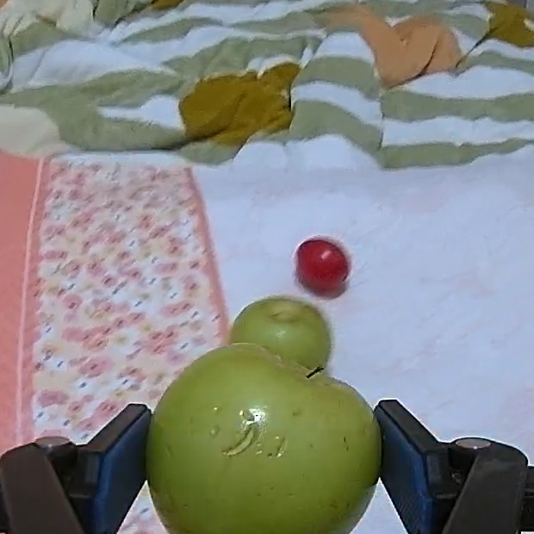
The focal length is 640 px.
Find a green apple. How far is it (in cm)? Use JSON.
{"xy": [263, 460], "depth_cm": 11.8}
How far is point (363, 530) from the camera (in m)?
0.278
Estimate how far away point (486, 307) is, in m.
0.383
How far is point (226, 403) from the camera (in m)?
0.124
